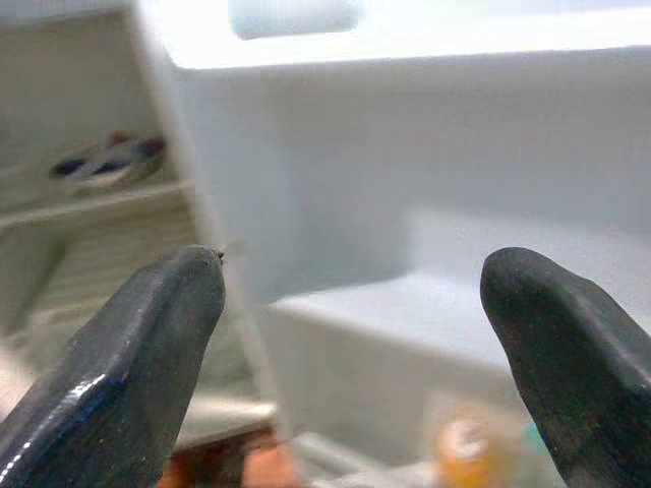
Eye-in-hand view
The distance between the lens and pixel (x=188, y=155) is 12.3 inches.
Weighing pixel (x=65, y=277) against pixel (x=551, y=358) for camera distance, the nearer is pixel (x=551, y=358).
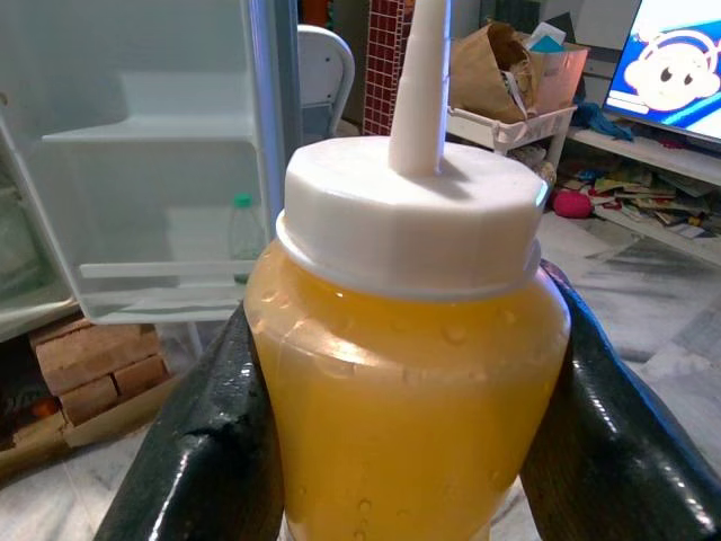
The distance between the lens and pixel (x=98, y=399) is 36.4 inches.
Weighing pixel (x=27, y=400) against pixel (x=62, y=503) for camera distance, the nearer is pixel (x=62, y=503).
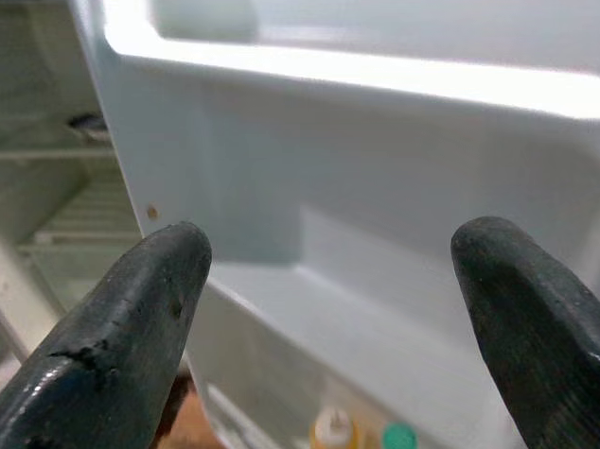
The distance between the lens and pixel (x=226, y=411) is 19.6 inches.
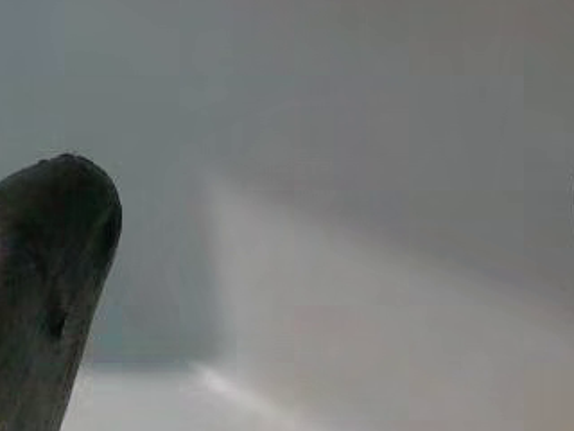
The distance between the lens and pixel (x=40, y=399) is 2.8 inches.
